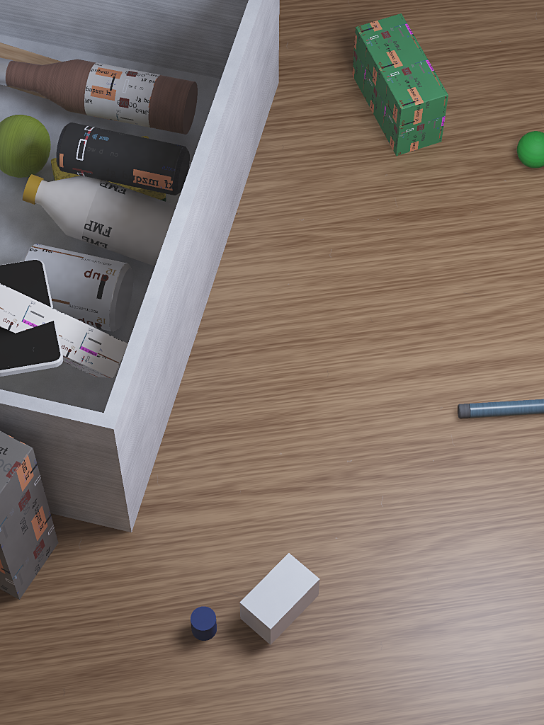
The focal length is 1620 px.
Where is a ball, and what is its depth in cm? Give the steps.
Location: (531, 149)
Edge pixels: (530, 132), (530, 167)
Span in the image = 167 - 132 = 35 px
Physical span ≈ 4.0 cm
Distance = focal length * physical span / span in the image = 1620 * 4.0 / 35 = 185.1 cm
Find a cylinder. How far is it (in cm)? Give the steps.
Location: (203, 623)
Edge pixels: (203, 606), (203, 640)
Span in the image = 640 - 606 = 34 px
Physical span ≈ 3.3 cm
Distance = focal length * physical span / span in the image = 1620 * 3.3 / 34 = 157.2 cm
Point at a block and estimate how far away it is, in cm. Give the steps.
Location: (279, 598)
Edge pixels: (251, 627), (308, 569)
Span in the image = sqrt((308 - 251)^2 + (627 - 569)^2) = 81 px
Physical span ≈ 7.9 cm
Distance = focal length * physical span / span in the image = 1620 * 7.9 / 81 = 158.0 cm
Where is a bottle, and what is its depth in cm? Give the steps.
Location: (108, 92)
Edge pixels: (91, 115), (101, 64)
Span in the image = sqrt((101 - 91)^2 + (115 - 64)^2) = 52 px
Physical span ≈ 5.8 cm
Distance = focal length * physical span / span in the image = 1620 * 5.8 / 52 = 180.7 cm
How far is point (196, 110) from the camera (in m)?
1.895
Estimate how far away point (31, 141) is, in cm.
179.2
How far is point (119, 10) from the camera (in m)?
1.860
